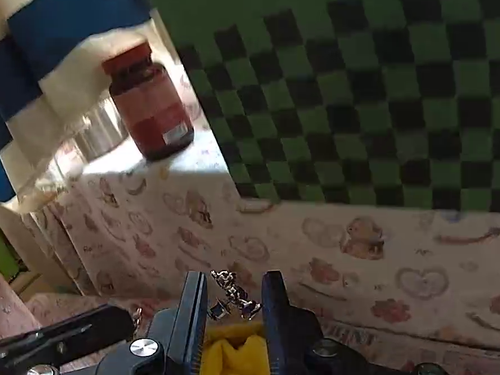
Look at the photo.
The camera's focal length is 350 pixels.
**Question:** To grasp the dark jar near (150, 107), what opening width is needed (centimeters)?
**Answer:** approx. 5.3 cm

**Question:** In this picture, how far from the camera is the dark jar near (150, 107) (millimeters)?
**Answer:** approx. 282 mm

